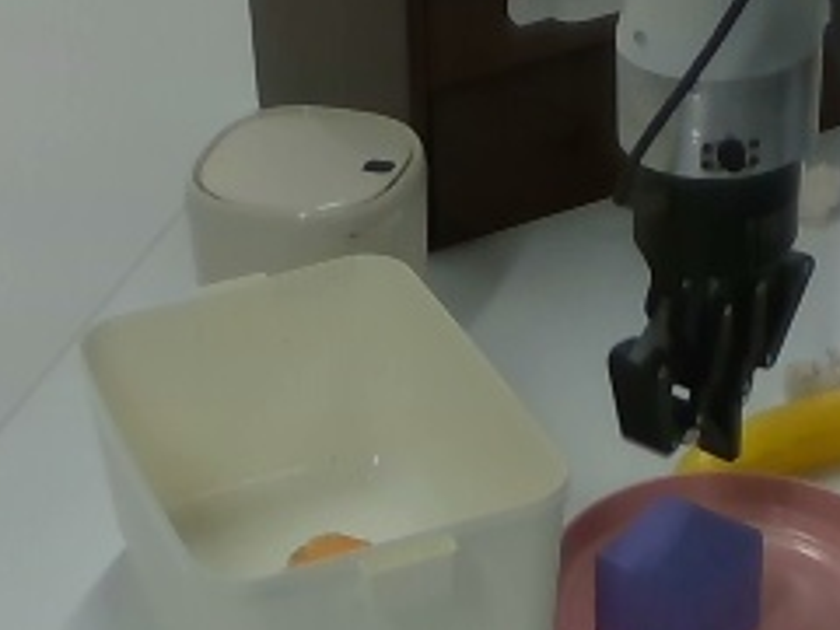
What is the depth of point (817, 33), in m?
0.902
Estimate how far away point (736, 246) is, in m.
0.942
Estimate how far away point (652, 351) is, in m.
0.974
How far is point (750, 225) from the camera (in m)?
0.937
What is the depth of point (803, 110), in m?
0.911
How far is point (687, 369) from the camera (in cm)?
101.1
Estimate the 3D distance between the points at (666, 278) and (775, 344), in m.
0.100
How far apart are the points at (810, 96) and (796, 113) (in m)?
0.011
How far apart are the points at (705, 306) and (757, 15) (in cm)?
15.2
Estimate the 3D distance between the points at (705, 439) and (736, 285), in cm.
8.3
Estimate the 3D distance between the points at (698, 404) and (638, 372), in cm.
4.9
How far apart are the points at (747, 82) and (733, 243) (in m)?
0.082
